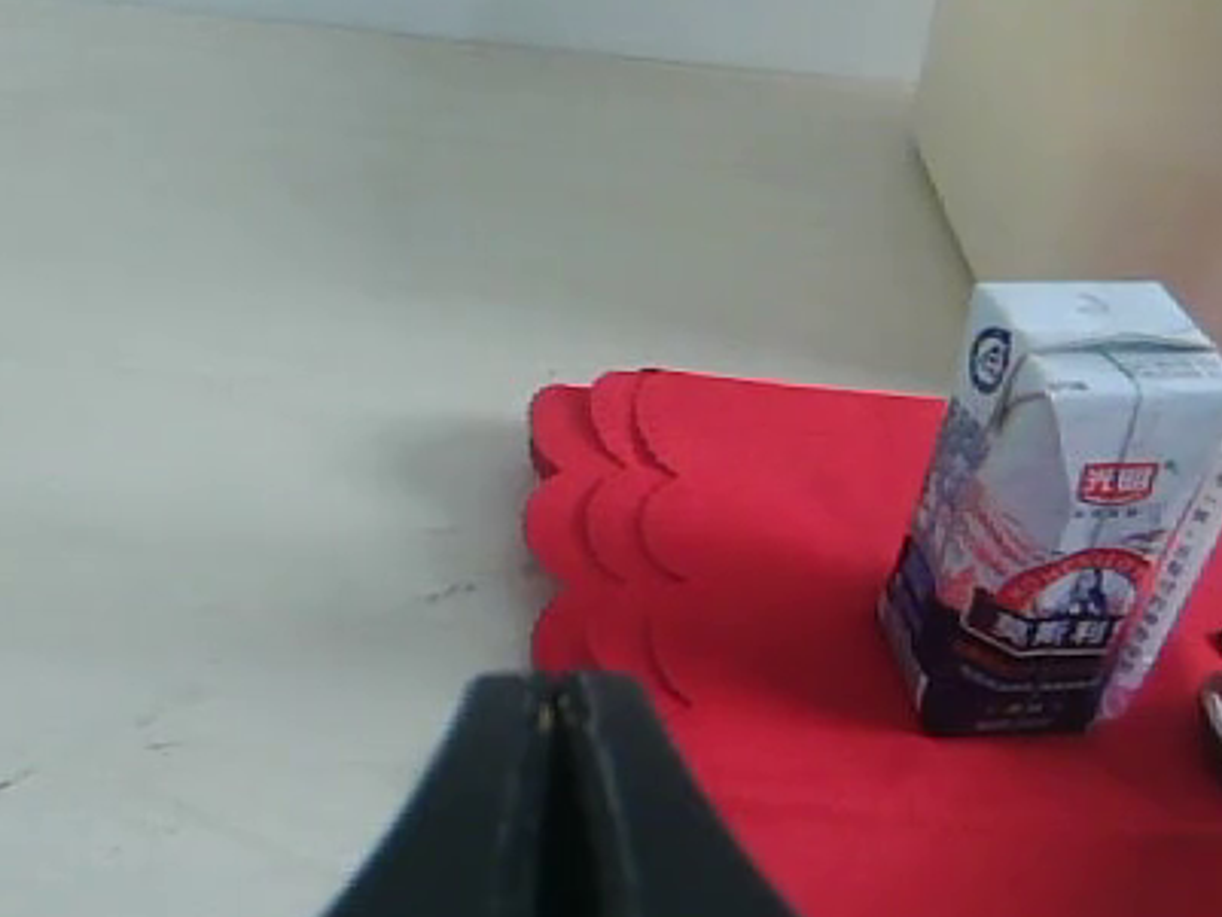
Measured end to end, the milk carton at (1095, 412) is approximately 0.105 m.
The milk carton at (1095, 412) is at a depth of 0.293 m.
